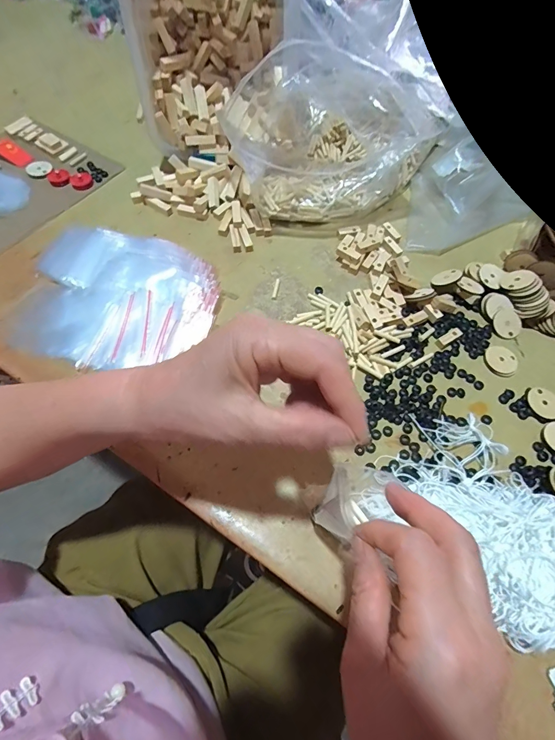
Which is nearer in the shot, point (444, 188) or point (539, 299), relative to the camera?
point (539, 299)

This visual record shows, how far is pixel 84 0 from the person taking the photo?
809 mm

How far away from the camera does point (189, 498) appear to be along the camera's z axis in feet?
1.045

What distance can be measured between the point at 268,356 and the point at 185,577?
38.2 centimetres

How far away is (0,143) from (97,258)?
0.302 metres

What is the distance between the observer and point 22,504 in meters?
1.028

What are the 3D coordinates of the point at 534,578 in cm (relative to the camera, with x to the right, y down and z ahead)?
(20.0, 16.2, 27.9)

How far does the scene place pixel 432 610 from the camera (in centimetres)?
15.3

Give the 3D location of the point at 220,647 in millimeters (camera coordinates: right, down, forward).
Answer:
(-65, 316, 406)

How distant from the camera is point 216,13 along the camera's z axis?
1.590ft

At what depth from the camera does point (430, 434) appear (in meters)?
0.355

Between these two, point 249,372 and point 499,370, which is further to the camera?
point 499,370

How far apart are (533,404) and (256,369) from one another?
33.8 cm

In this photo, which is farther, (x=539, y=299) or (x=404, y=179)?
(x=404, y=179)

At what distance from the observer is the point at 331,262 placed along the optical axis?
46.0cm

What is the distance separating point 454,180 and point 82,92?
676 mm

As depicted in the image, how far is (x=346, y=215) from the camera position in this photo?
0.493 m

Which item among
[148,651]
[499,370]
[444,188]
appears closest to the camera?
[148,651]

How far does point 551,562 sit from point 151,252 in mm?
501

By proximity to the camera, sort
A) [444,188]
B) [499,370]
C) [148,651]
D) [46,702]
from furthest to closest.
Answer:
[444,188] → [499,370] → [148,651] → [46,702]

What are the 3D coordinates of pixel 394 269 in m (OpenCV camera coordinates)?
(0.143, -0.123, 0.439)

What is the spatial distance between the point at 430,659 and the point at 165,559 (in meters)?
0.356

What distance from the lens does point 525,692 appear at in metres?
0.264
